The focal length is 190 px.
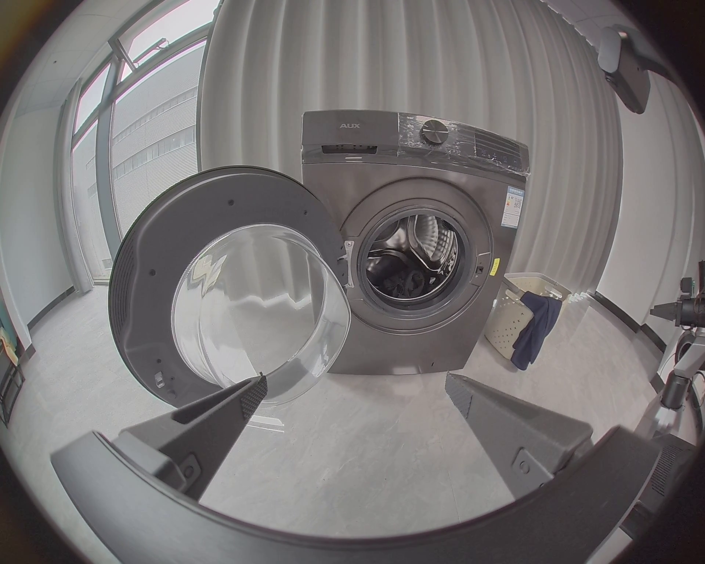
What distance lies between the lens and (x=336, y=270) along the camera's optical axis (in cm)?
42.6

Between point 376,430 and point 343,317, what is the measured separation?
1.493 feet

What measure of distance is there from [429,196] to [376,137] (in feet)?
0.60

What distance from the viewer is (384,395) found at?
0.63 meters

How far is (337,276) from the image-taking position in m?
0.43

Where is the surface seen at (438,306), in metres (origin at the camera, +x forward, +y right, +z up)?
(0.551, 0.266, -0.077)

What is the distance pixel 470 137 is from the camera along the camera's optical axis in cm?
33.3

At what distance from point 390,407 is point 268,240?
0.65 metres

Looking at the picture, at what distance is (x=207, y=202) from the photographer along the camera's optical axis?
0.19 metres

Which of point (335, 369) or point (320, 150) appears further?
point (335, 369)

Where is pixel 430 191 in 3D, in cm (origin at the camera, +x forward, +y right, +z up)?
(40.9, 18.8, 21.4)

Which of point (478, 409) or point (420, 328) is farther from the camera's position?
point (420, 328)

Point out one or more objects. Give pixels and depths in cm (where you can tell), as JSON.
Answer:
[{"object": "grey washing machine", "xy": [411, 155], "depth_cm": 36.3}, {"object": "cream laundry basket", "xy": [511, 324], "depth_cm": 69.4}, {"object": "navy garment", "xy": [537, 326]}]

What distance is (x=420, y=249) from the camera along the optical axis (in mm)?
759

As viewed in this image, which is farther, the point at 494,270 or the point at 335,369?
the point at 335,369

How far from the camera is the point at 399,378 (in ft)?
2.30

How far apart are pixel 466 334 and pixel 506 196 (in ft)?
1.51

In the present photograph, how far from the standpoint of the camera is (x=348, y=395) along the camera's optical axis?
634 millimetres
